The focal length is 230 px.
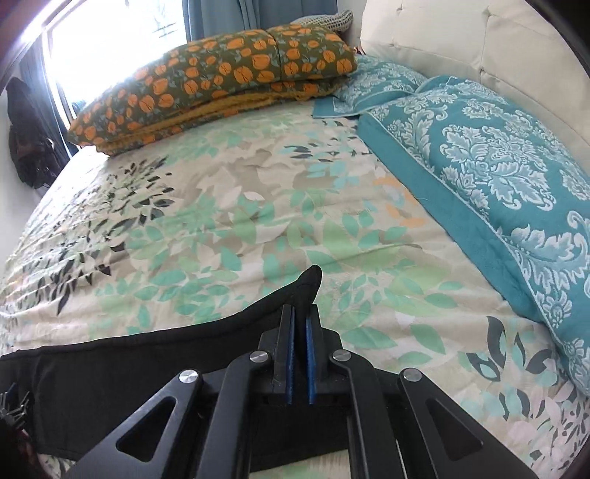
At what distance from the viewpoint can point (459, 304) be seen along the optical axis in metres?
0.184

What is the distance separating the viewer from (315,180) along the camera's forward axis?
1.074ft

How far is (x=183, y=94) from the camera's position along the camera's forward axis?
458 mm

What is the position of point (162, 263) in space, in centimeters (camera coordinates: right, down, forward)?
(-18.0, 1.3, 26.2)

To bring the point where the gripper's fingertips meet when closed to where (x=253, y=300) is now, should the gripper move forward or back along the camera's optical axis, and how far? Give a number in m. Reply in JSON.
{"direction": "forward", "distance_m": 0.089}

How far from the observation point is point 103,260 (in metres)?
0.280

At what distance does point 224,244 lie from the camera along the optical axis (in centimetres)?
26.8

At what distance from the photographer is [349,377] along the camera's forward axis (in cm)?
6.3

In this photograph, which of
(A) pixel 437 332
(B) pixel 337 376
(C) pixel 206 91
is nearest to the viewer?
(B) pixel 337 376

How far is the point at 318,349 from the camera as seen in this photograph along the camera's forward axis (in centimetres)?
7.7

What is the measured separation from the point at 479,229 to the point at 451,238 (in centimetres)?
4.3

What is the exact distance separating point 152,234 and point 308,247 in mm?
245

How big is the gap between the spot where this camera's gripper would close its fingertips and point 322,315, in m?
0.077

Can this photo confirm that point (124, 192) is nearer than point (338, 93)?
Yes

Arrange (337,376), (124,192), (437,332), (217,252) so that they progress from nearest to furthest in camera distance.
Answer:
(337,376), (437,332), (217,252), (124,192)

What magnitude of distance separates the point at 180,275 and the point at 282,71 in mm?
585

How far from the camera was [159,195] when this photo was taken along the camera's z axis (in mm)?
368

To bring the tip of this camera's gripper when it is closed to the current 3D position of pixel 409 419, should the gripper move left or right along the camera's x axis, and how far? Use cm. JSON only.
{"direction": "right", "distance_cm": 3.0}

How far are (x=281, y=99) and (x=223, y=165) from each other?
15.05 inches

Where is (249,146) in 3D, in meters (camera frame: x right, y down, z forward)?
(-0.101, -0.221, 0.423)

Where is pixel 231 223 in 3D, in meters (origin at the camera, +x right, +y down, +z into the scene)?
(-0.088, -0.040, 0.290)

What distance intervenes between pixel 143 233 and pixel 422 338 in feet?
1.321

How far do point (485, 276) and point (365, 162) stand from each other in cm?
26.0

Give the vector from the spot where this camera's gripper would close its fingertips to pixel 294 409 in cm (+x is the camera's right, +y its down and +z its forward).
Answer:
(-0.4, 8.4, 1.6)

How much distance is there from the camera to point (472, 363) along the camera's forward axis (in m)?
0.144

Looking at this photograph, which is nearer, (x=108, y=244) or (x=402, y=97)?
(x=108, y=244)

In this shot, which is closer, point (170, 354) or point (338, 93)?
point (170, 354)
